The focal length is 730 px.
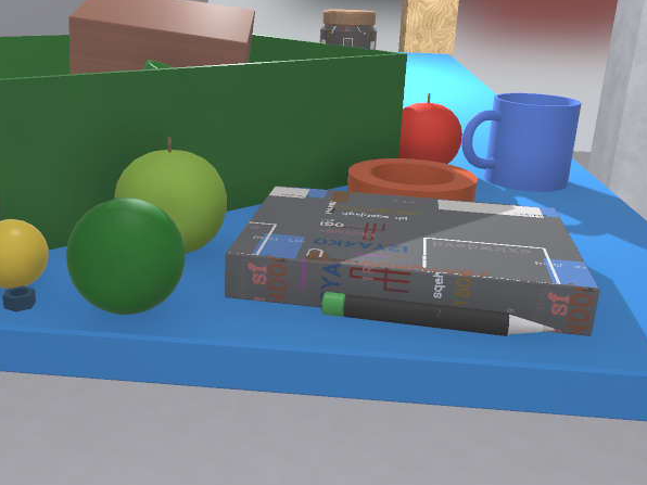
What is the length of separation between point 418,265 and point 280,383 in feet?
0.35

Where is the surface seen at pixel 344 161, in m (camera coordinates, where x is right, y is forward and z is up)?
(0.020, 0.688, 0.077)

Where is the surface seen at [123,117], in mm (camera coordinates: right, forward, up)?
(-144, 516, 90)

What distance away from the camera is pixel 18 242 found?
421 mm

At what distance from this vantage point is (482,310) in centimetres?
41.6

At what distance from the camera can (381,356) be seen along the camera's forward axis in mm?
391

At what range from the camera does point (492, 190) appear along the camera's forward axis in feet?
2.32

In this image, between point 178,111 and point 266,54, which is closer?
point 178,111

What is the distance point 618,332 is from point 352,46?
459 millimetres

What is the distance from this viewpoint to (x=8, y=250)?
41.8 cm

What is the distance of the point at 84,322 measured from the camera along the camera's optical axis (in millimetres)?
404

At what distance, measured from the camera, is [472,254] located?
1.487ft

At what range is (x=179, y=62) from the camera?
639 millimetres

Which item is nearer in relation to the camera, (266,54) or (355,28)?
(355,28)

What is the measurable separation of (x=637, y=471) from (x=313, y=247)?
160.7 centimetres

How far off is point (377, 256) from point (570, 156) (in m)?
0.35
